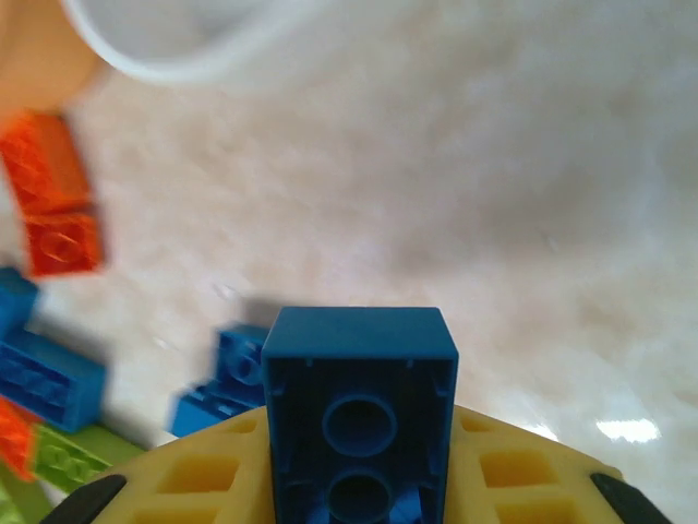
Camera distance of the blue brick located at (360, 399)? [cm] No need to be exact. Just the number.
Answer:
7
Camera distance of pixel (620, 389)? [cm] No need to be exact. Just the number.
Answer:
17
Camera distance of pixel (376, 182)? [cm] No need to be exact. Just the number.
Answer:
19
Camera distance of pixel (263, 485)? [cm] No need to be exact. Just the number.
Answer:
7
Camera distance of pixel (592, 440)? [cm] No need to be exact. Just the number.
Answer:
17
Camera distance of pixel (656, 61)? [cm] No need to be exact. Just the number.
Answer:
16
